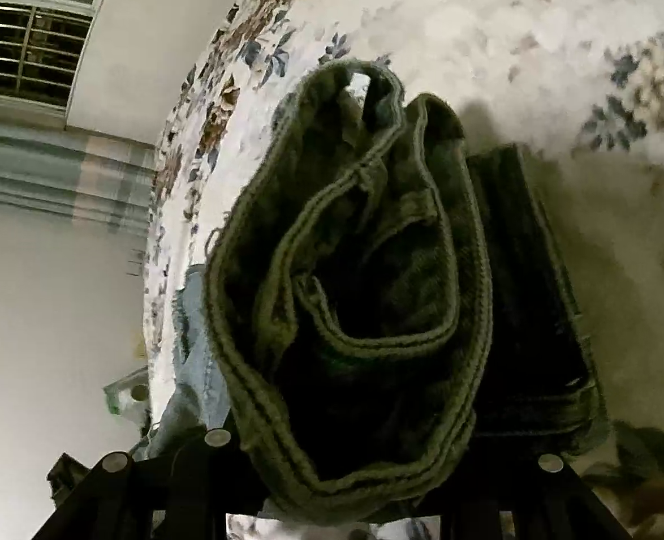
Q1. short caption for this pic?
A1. Dark denim on a floral bed

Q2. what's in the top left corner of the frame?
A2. a window with bars

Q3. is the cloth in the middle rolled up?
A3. yes, it's rolled up

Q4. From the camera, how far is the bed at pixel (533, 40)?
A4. About 16cm

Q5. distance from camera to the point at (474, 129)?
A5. About 19cm

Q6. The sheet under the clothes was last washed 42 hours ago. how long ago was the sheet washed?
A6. 42 hours ago

